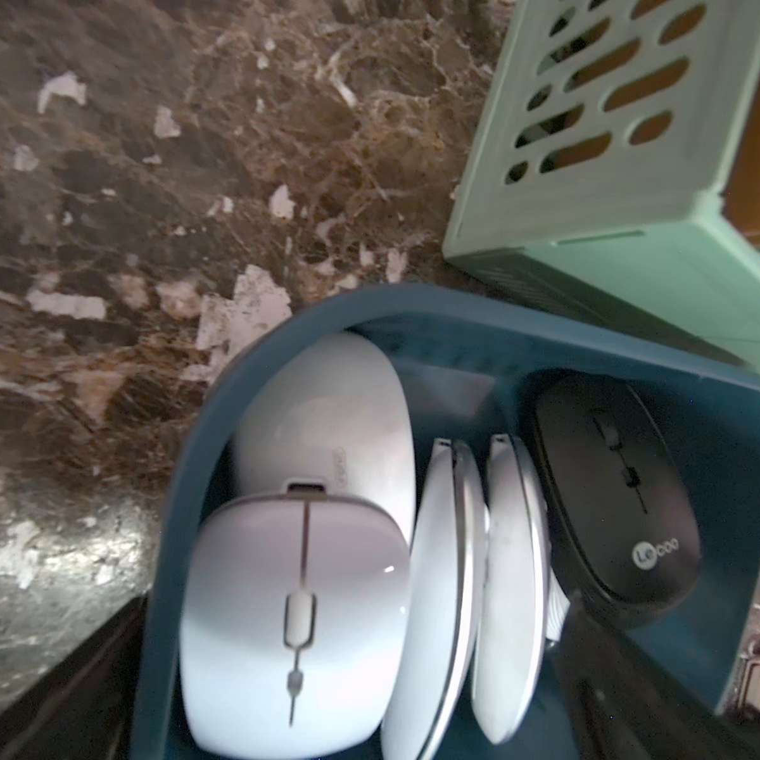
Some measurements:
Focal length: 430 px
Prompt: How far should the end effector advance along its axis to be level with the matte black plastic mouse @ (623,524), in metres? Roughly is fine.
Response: 0.05

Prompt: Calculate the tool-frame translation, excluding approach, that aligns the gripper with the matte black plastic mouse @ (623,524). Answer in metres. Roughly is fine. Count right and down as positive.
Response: [0.10, 0.03]

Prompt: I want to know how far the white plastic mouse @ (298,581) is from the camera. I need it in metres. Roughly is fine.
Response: 0.10

